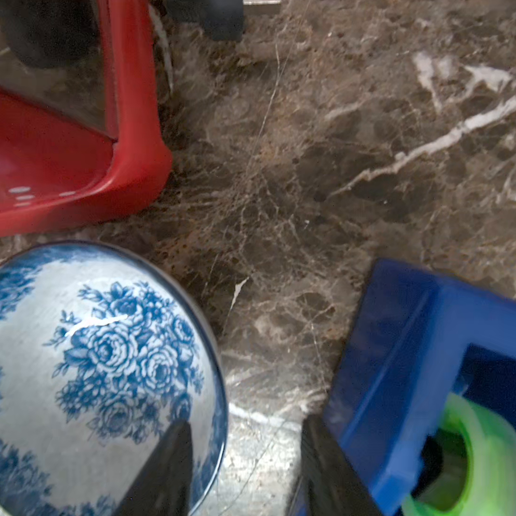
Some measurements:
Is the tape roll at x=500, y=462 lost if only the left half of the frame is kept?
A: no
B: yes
B: yes
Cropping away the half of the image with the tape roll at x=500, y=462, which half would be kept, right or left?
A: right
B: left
B: left
